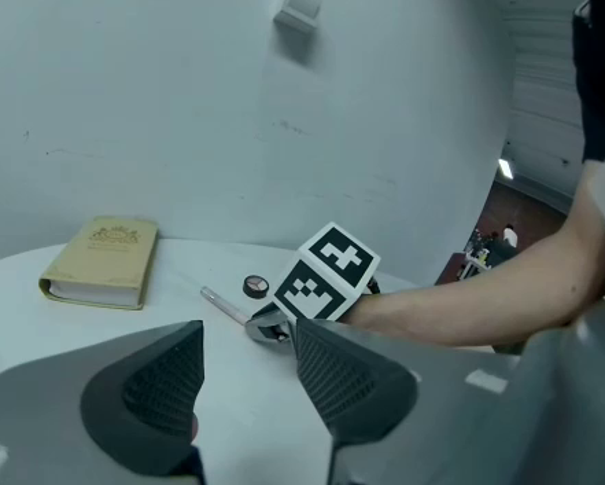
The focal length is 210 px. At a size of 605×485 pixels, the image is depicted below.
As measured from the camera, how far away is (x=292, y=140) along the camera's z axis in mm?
465

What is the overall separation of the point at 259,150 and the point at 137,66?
310mm

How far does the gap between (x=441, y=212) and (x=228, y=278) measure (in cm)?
115.9

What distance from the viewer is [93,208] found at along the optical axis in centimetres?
29.5

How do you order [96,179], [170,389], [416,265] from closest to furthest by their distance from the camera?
[170,389]
[96,179]
[416,265]

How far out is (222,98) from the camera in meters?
0.338

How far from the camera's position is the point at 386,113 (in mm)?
570

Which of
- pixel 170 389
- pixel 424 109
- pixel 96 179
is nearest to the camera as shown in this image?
pixel 170 389

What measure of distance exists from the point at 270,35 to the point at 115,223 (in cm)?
52.2

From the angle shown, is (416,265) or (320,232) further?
(416,265)

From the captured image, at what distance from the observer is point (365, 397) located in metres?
0.059

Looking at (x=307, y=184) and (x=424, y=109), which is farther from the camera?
(x=424, y=109)

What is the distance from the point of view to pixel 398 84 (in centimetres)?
54.1

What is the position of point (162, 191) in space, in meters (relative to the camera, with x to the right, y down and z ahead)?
(-0.295, -0.108, 0.366)

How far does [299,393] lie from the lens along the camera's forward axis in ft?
0.804

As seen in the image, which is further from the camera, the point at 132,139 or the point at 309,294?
the point at 132,139

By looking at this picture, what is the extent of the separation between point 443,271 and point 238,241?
177.1 centimetres

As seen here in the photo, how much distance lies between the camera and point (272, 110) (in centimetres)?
40.3

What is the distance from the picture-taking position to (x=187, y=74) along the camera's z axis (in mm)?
279

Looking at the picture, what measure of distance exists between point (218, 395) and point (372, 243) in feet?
2.503

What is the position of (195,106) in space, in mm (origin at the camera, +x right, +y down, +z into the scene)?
(-200, -270, 319)

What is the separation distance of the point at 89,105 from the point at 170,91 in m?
0.165

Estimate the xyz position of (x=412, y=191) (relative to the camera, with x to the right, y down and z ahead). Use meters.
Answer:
(0.460, -0.200, 0.830)
